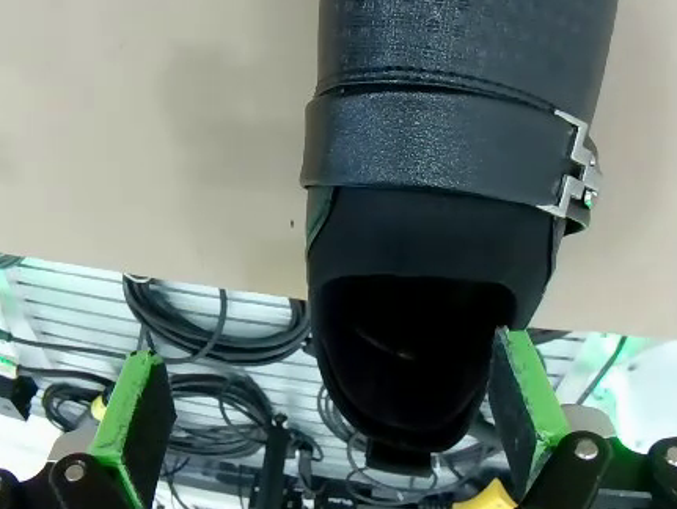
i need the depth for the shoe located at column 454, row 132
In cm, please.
Roughly 11.6 cm.

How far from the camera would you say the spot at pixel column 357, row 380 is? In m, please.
Depth: 0.181 m.

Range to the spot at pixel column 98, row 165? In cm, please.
The depth is 24.3 cm.

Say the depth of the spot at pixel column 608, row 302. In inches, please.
Around 10.3 in.

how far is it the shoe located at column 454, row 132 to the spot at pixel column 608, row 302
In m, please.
Best guess: 0.189 m.

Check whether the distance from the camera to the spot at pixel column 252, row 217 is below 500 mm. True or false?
True

